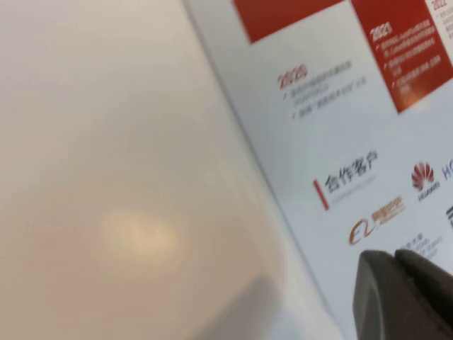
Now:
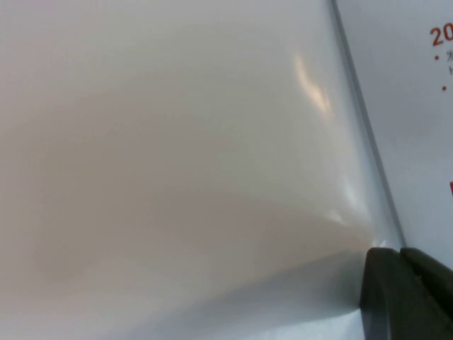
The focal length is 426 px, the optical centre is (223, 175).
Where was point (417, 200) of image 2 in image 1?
[277, 224]
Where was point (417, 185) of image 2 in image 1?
[275, 215]
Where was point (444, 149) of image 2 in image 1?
[285, 189]
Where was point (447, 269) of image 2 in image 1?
on the gripper
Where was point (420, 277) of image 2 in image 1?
on the gripper
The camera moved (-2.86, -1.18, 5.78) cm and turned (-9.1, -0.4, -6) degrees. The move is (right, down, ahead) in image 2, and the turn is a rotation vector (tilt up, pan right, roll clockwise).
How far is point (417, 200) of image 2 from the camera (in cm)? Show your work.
Same point in image 1: (277, 224)
Lens distortion: small
With the camera's turn undone = (277, 224) rotated by (9.1, 0.4, 6) degrees = (278, 162)
Disparity in x = 278 - 417 = -139 px
Pixels from centre = 278 - 223 = 55 px
Depth = (focal length × move right - pixels from centre × move ahead) / disparity = (426 × (-2.86) - 55 × 5.78) / (-139) = (-1218.36 - 317.9) / (-139) = -1536.26 / (-139) = 11.1 cm
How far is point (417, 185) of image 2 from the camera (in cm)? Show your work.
Same point in image 1: (275, 215)
Lens distortion: small
With the camera's turn undone = (275, 215) rotated by (9.1, 0.4, 6) degrees = (277, 153)
Disparity in x = 277 - 417 = -140 px
Pixels from centre = 277 - 223 = 54 px
Depth = (focal length × move right - pixels from centre × move ahead) / disparity = (426 × (-2.86) - 54 × 5.78) / (-140) = (-1218.36 - 312.12) / (-140) = -1530.48 / (-140) = 10.9 cm
